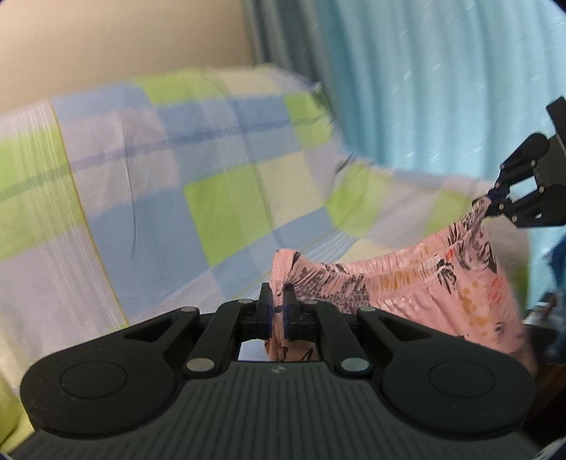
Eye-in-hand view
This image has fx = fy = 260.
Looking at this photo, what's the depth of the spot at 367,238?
approx. 625 mm
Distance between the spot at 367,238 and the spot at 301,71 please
approx. 554 mm
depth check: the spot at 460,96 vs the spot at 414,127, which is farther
the spot at 414,127
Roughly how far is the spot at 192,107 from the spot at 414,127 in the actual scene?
approx. 601 mm
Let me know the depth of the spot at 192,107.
approx. 412 mm
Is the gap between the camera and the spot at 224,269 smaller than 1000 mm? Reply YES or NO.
YES
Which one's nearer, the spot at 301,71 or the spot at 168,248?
the spot at 168,248
